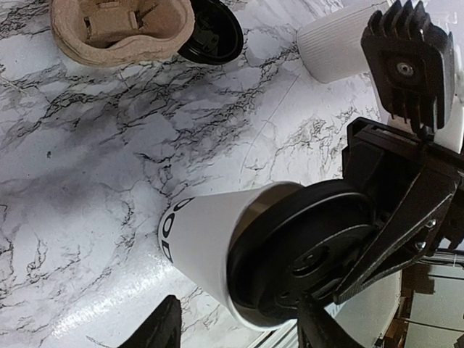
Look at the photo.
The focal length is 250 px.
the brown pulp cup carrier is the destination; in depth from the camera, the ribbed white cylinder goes closer
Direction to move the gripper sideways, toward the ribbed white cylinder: right.
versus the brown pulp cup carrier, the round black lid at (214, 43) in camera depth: farther
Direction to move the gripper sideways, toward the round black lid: left.
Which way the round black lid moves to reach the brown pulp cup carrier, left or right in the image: left.
